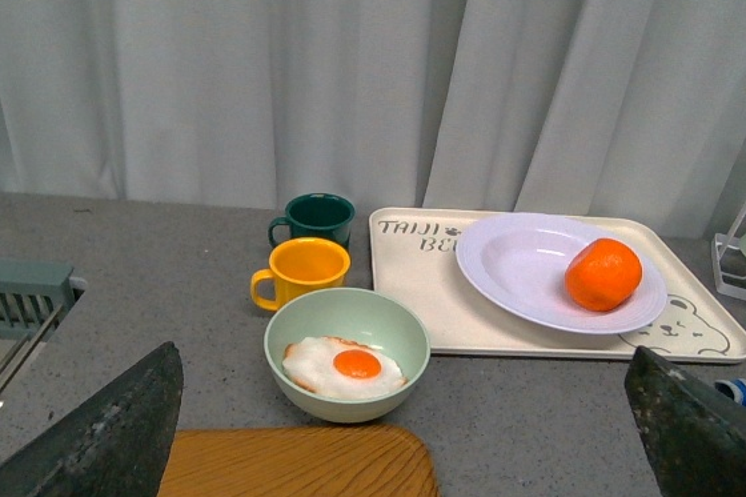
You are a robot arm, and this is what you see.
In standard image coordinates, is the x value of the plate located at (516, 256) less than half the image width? no
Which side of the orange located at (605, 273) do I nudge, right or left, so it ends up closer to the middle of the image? right
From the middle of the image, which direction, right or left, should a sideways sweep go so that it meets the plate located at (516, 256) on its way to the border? right
